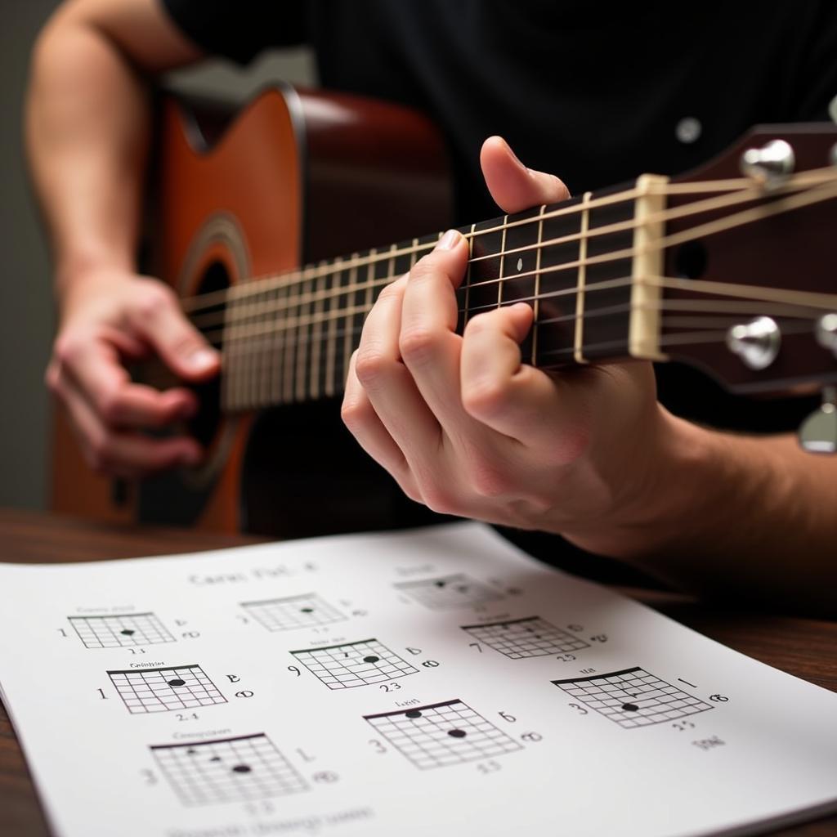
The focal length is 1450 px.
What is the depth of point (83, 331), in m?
1.19
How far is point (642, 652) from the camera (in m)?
0.73
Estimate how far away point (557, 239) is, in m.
0.70
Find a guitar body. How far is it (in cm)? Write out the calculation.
Pixel: (259, 231)
Edge pixels: (222, 529), (316, 94)
Size in pixels = √((316 - 222)² + (529 - 94)²) = 445 px
Physical size ≈ 34.4 cm
Depth = focal length · physical size / size in pixels = 1450 · 34.4 / 445 = 112.1 cm
